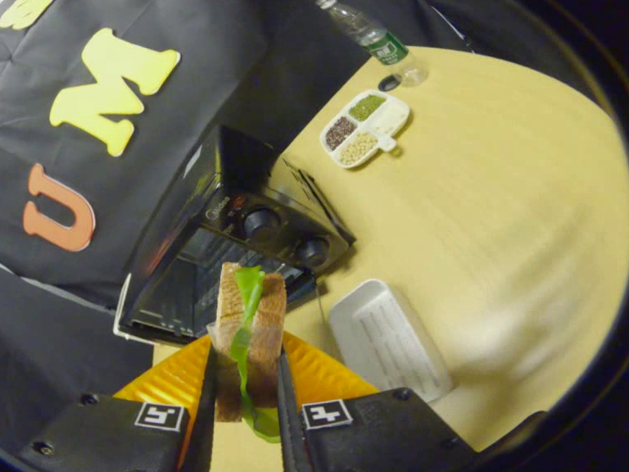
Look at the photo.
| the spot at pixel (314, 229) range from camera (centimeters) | 28.2 |
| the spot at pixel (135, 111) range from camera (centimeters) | 47.9 |
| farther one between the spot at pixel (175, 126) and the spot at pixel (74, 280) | spot at pixel (74, 280) |
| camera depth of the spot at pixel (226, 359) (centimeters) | 10.6 |
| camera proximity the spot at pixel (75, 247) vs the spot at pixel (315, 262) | spot at pixel (315, 262) |
